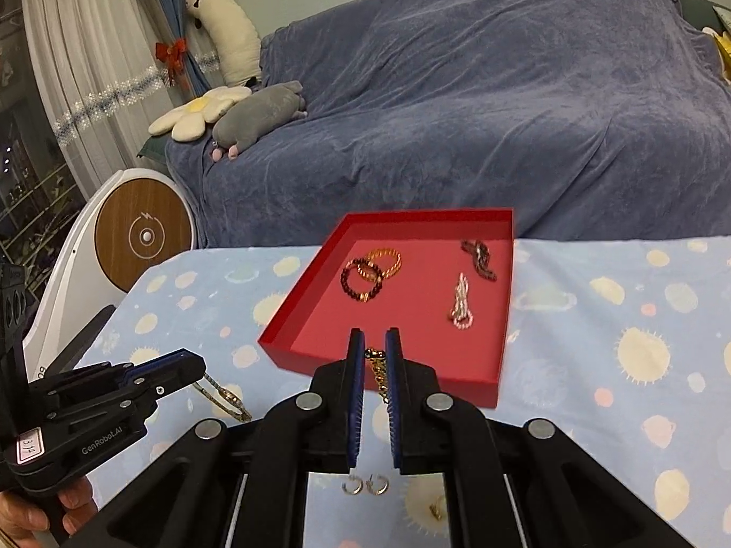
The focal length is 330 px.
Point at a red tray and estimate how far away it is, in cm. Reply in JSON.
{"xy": [307, 335], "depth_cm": 37.9}
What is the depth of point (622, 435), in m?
0.182
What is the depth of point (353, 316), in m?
0.386
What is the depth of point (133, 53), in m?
1.118
